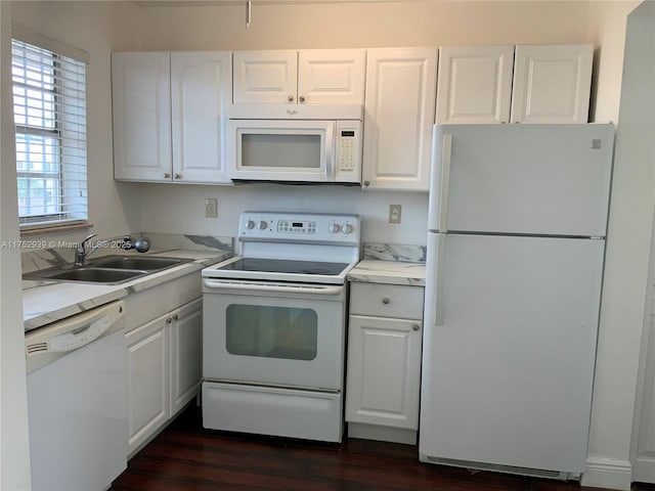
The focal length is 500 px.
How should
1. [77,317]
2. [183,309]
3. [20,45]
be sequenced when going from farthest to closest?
[183,309] > [20,45] > [77,317]

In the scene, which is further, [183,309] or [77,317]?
[183,309]

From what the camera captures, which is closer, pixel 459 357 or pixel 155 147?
pixel 459 357

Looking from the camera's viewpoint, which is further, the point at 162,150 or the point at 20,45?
the point at 162,150

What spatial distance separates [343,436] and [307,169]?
1425 millimetres

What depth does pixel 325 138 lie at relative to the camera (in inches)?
102

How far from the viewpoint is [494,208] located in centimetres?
215

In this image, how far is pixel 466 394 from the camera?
2279mm

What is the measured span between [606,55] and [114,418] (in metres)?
2.68

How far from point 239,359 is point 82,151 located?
1.37m

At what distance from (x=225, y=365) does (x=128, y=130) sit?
1446 millimetres

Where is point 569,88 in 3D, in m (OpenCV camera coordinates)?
(1.19, -0.77, 2.46)

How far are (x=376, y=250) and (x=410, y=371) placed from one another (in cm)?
79

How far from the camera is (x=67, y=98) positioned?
8.26 feet

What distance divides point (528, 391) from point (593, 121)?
1.36m

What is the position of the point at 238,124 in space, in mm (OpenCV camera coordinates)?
(-475, -650, 2676)

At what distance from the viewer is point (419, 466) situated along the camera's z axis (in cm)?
238

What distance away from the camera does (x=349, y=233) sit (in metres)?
2.87

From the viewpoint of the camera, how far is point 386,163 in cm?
267

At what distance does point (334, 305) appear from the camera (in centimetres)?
242

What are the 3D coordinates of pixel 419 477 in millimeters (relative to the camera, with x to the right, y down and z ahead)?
(422, 1068, 2299)

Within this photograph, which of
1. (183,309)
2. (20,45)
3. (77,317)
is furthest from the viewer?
(183,309)

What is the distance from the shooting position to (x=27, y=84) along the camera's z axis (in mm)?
2242
